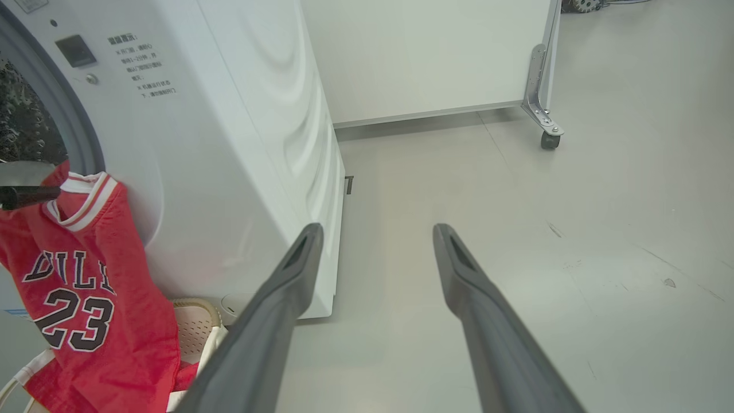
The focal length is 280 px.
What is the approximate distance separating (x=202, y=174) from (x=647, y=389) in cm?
56.1

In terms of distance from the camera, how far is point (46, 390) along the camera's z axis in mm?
334

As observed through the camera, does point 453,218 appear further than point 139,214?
Yes

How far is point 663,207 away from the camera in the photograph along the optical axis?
20.15 inches

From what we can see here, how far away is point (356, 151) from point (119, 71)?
70.1 cm

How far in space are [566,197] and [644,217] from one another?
13.5cm

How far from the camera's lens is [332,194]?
56.3 centimetres

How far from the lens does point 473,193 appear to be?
2.106ft

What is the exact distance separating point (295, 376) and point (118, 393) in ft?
0.739

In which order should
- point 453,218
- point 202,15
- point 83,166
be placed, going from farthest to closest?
point 453,218, point 83,166, point 202,15

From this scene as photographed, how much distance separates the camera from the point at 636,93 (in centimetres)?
83.7

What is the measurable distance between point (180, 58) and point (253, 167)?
3.71 inches

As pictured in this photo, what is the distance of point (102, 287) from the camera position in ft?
1.124

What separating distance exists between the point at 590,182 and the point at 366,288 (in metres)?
0.546

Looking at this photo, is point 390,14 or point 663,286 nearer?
point 663,286

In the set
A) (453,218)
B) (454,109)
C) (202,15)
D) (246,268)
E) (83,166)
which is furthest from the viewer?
(454,109)

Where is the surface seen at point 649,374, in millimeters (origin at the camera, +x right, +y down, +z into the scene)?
(372, 187, 335)

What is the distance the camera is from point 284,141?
34.2 centimetres

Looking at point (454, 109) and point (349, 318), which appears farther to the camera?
point (454, 109)

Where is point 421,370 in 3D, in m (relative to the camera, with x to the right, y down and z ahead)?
(0.085, 0.200, 0.392)

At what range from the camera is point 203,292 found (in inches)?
14.95

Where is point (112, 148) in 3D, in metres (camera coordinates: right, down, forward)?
(-0.222, -0.071, 0.247)

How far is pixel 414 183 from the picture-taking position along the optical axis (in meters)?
0.700
